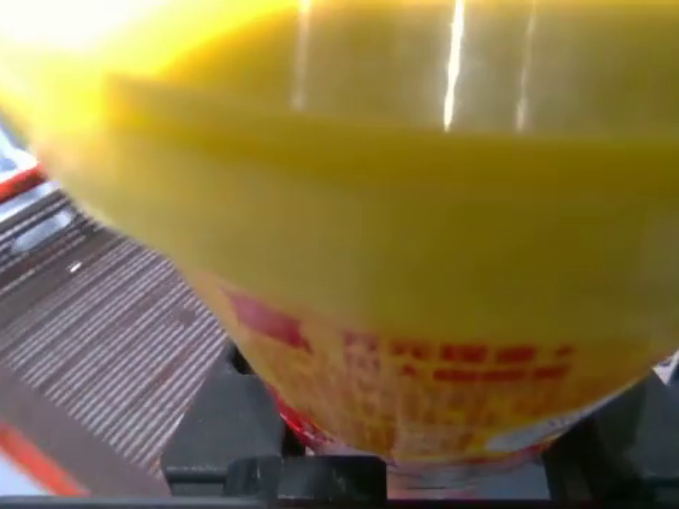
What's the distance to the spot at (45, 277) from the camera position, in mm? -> 620
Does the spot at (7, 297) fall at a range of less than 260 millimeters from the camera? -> No
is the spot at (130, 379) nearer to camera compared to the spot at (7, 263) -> Yes
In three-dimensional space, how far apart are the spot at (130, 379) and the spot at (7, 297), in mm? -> 219
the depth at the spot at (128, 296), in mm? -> 593
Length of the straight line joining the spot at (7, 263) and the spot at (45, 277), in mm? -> 47
